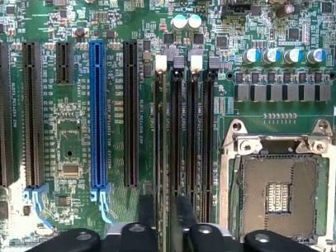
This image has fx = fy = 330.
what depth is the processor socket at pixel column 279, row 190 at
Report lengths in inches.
8.7 in
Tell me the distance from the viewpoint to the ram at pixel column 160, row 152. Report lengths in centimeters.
21.0 cm
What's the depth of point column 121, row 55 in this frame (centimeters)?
20.3 cm
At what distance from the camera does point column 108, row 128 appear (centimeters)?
20.7 cm
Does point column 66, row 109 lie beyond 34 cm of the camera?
No
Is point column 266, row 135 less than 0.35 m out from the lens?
Yes
